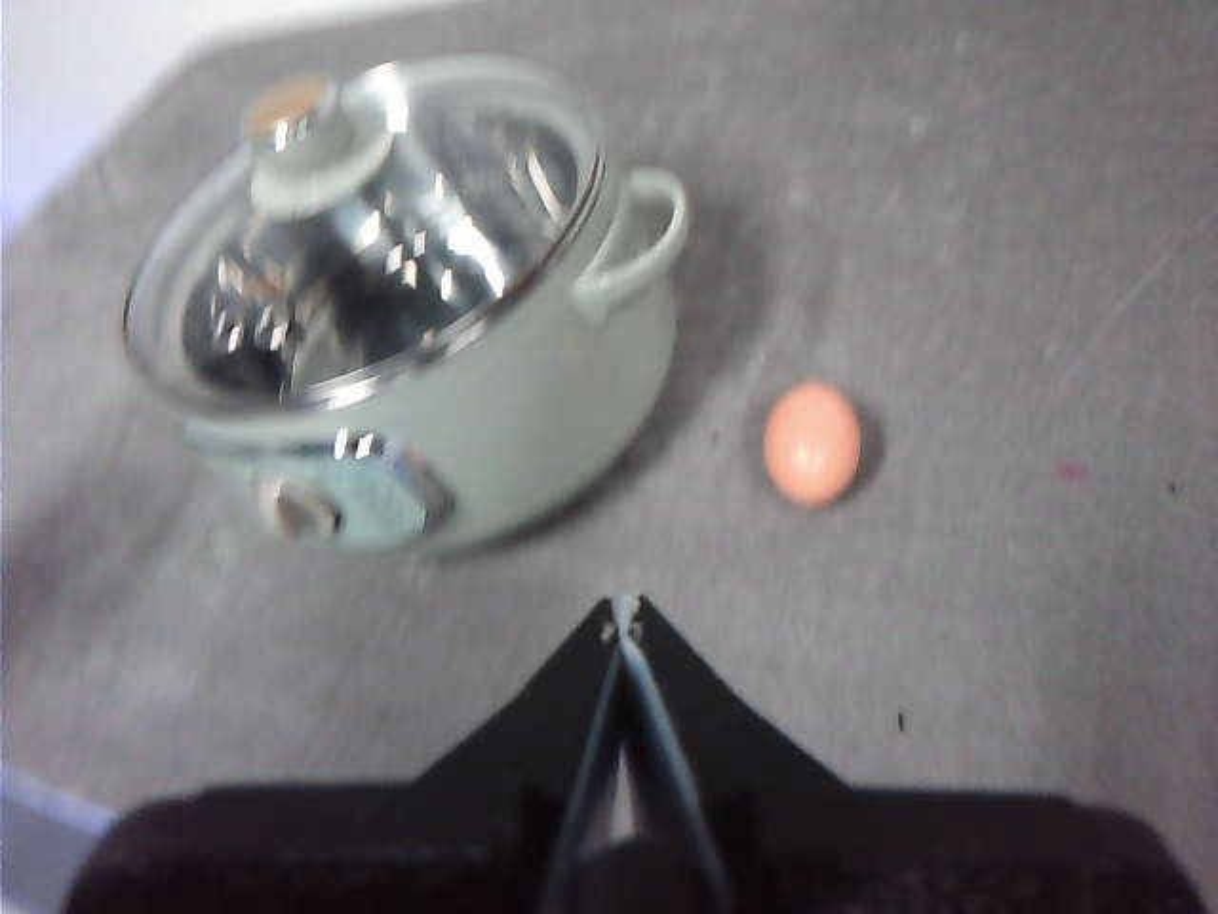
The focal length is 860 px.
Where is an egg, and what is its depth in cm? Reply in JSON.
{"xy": [813, 444], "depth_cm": 37.2}
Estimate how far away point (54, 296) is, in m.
0.72
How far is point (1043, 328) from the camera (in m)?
0.41
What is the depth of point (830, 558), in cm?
37.7
